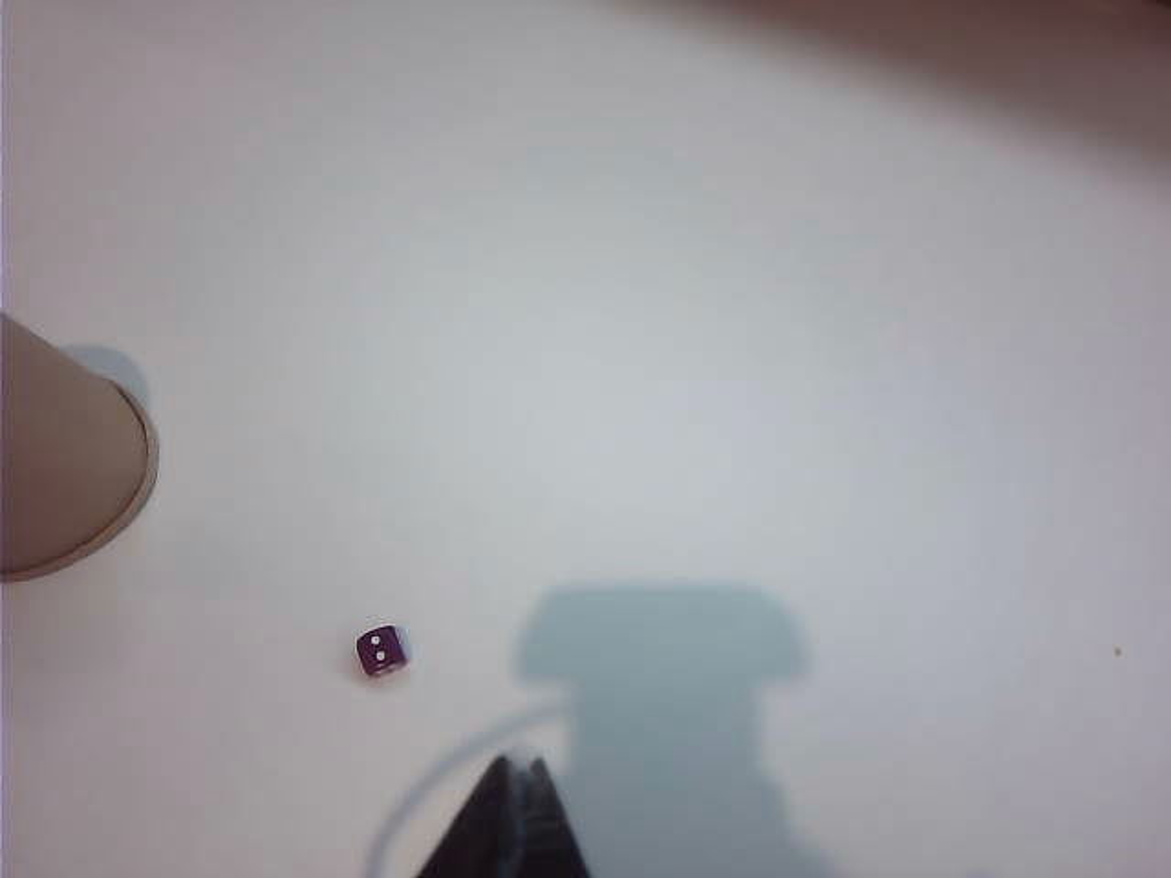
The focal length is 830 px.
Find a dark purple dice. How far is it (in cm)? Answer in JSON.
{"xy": [385, 650], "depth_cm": 25.4}
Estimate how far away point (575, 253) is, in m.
0.328
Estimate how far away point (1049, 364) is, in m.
0.316
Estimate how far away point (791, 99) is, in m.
0.364
